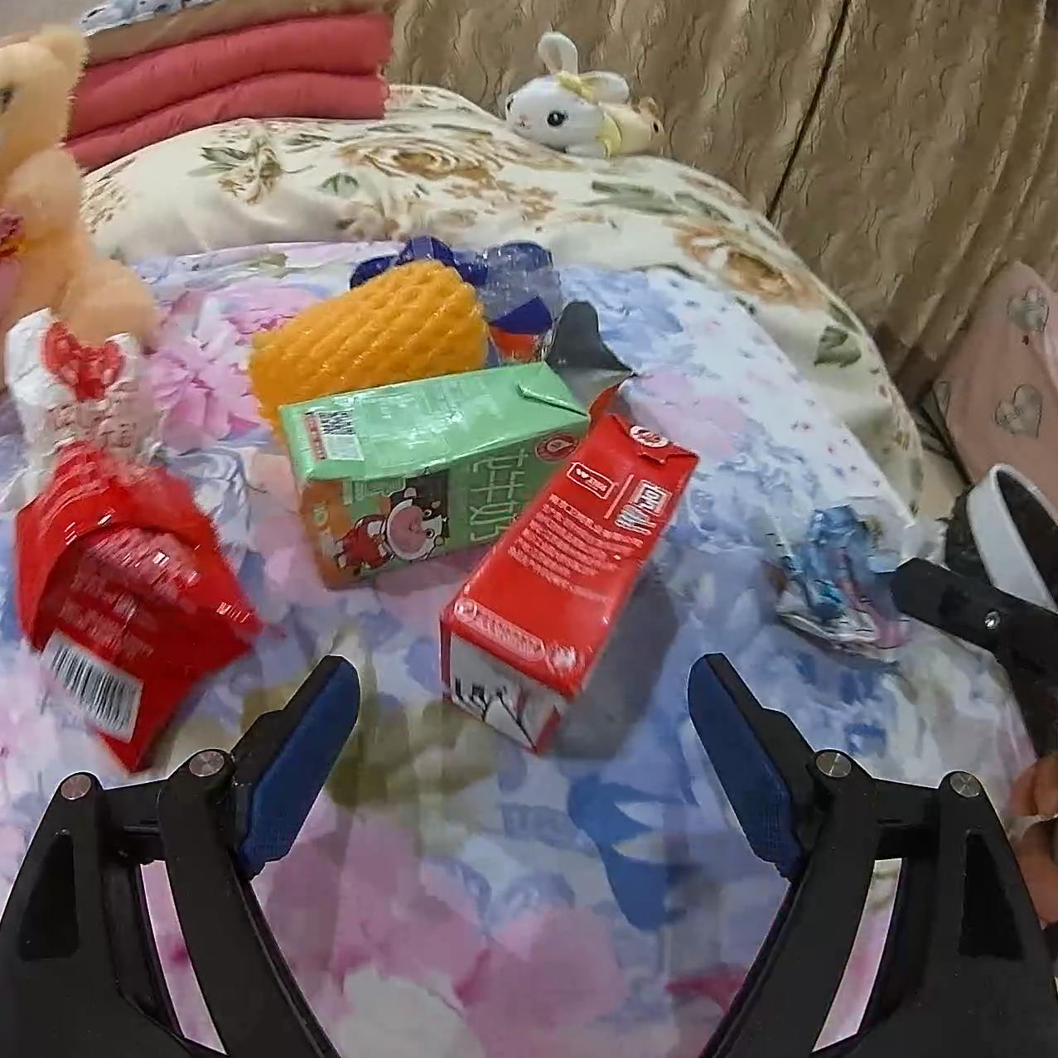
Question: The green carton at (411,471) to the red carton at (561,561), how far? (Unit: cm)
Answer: 4.4

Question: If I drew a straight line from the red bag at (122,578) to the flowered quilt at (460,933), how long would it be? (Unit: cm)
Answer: 11.1

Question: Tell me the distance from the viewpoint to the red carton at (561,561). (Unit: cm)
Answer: 11.2

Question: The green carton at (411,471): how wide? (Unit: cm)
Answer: 5.3

